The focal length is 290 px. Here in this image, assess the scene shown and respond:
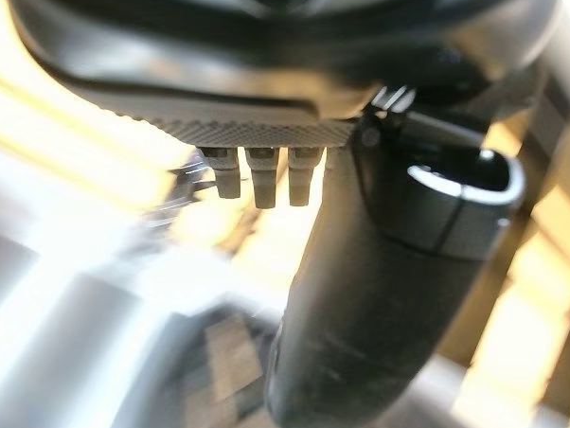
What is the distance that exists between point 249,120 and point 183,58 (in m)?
0.020

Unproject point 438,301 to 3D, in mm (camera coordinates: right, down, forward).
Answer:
(34, 19, 60)

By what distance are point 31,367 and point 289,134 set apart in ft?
1.138

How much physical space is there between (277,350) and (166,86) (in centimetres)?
8.5

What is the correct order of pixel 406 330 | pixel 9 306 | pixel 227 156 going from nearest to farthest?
1. pixel 406 330
2. pixel 227 156
3. pixel 9 306

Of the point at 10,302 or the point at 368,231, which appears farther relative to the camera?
the point at 10,302

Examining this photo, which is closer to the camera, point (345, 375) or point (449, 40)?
point (449, 40)

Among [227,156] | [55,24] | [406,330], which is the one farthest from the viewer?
[227,156]

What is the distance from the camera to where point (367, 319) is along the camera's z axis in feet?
0.220

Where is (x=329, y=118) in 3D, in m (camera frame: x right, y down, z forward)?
(0.009, -0.020, 0.062)

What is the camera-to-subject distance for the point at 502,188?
0.052 m

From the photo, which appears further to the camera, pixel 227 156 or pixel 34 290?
pixel 34 290

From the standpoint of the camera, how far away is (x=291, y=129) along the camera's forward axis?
6.8 centimetres

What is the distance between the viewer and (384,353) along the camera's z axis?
6.9cm

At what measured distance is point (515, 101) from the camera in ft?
0.181

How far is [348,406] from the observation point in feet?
0.271

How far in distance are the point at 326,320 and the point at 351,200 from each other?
0.033m

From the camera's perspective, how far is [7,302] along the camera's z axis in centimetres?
26.2

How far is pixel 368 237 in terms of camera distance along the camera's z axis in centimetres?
6.0

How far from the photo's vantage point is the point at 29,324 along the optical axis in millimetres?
268

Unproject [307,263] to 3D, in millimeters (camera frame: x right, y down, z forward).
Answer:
(6, 14, 78)

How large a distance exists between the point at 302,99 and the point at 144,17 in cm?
2.7

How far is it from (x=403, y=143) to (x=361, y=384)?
65mm
